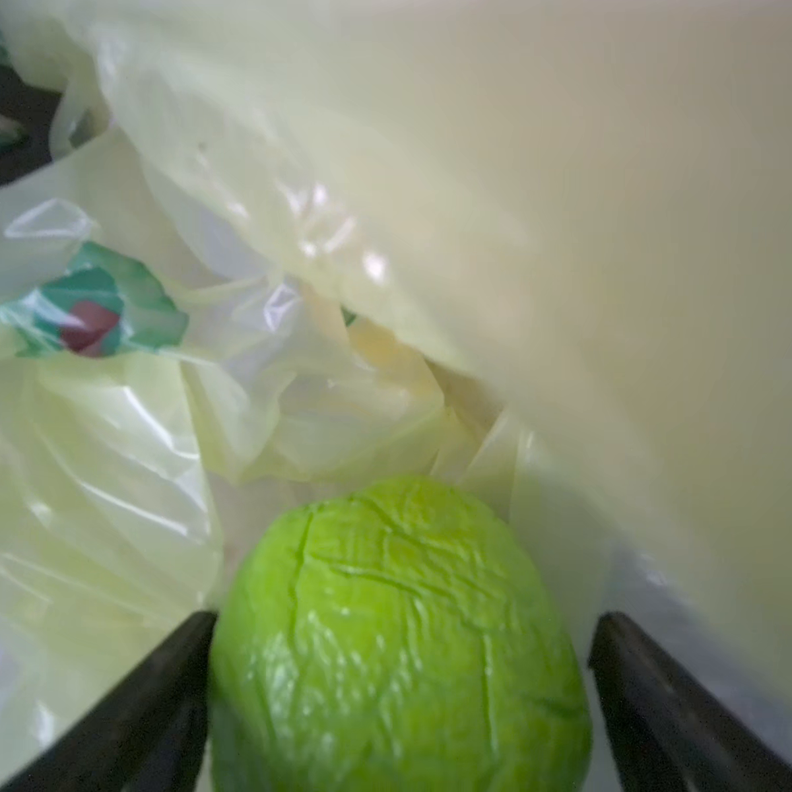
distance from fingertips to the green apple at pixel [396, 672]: 2.6 centimetres
